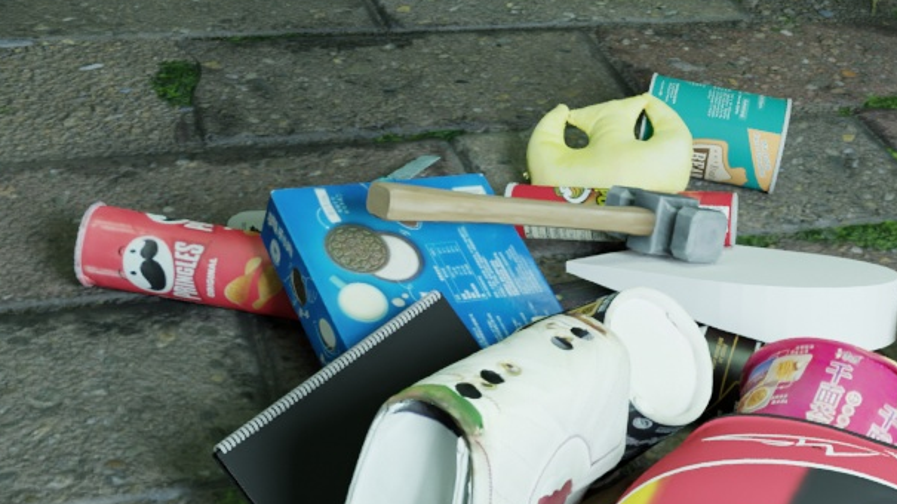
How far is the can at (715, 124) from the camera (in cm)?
141.7
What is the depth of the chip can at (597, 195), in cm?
127.6
